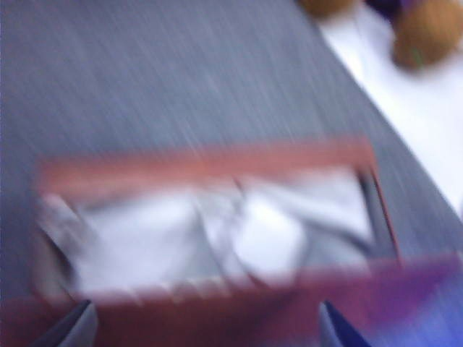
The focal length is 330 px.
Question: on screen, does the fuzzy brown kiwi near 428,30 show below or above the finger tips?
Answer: Above.

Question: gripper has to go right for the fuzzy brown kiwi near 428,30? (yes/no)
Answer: Yes.

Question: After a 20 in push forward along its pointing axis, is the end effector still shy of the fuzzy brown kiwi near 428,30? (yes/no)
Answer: No.

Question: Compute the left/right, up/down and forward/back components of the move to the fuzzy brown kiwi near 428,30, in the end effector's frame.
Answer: Right: 6.7 in, up: 2.0 in, forward: 9.5 in.

